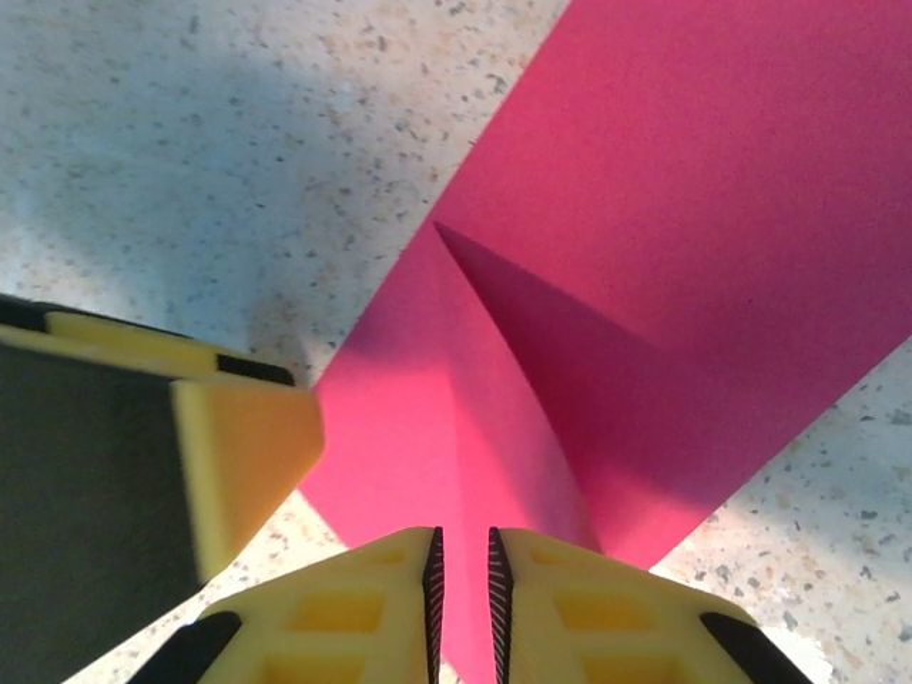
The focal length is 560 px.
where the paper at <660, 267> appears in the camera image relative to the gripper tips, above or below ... above
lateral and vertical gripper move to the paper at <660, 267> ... right by 1.7 in, then up by 1.4 in
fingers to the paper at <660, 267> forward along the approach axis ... 1.9 in
